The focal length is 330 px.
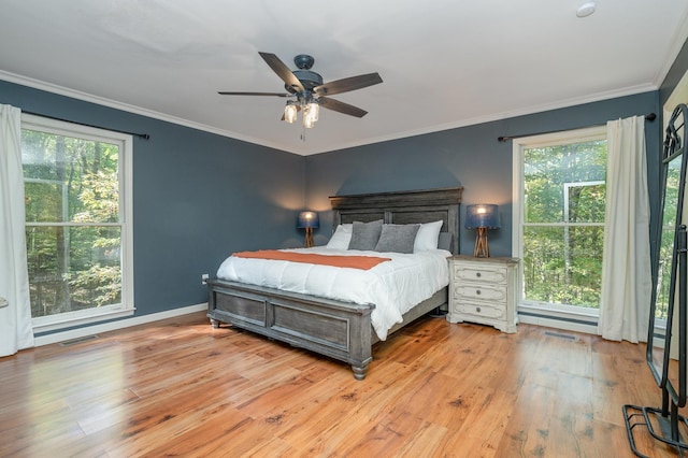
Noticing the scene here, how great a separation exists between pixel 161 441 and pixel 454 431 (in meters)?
1.58

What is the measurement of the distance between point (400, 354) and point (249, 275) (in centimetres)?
167

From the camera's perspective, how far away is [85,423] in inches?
75.0

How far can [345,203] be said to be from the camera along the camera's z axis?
5371 millimetres

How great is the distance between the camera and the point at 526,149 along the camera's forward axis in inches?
158

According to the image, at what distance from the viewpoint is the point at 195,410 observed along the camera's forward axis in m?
2.05

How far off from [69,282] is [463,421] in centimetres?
395

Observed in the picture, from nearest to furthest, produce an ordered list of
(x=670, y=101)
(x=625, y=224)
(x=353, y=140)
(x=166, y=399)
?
(x=166, y=399) → (x=670, y=101) → (x=625, y=224) → (x=353, y=140)

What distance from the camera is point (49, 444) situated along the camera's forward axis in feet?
5.65

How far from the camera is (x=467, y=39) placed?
7.82 ft

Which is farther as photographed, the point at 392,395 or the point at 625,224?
the point at 625,224

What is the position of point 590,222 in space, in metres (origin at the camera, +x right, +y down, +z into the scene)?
(2.68, -0.08, 3.60)

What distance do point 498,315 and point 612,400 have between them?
4.63ft

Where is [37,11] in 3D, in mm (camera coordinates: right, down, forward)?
(-1923, -1364, 2074)

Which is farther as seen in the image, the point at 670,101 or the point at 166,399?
the point at 670,101

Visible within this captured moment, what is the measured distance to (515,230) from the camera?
3953mm

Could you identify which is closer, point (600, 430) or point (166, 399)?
point (600, 430)

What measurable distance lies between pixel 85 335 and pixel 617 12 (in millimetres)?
5214

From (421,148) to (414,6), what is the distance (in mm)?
2759

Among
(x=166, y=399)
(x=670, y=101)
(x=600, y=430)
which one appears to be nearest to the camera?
(x=600, y=430)

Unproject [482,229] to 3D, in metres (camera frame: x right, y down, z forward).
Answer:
(1.66, 0.01, 3.98)

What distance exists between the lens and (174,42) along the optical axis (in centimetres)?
242

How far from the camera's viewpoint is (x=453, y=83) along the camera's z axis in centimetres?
313
